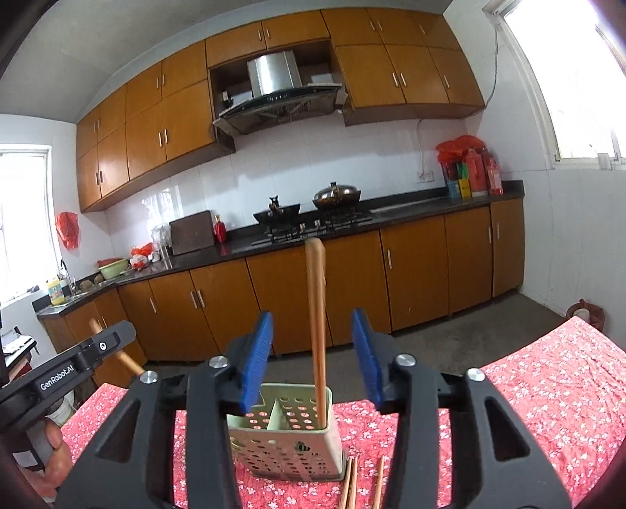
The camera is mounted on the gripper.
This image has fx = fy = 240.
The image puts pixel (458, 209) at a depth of 1.20 m.
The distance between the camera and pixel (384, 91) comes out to 1.23 m.
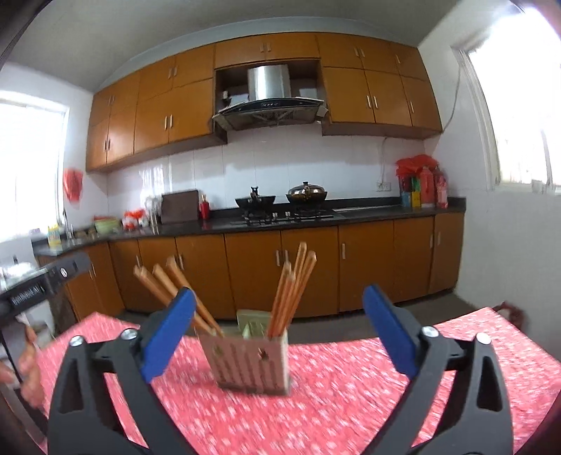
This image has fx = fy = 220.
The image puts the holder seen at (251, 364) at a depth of 0.26 m.
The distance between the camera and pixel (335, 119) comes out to 1.42 m.
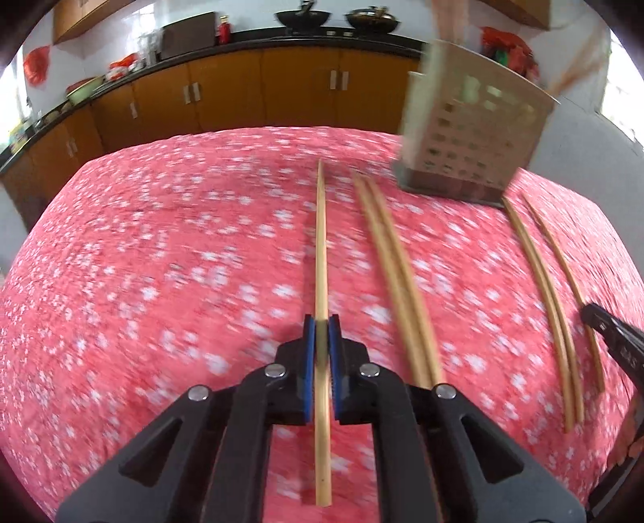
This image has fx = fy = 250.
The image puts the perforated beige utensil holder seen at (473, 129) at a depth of 0.15 m.
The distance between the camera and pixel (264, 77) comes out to 0.91 m.
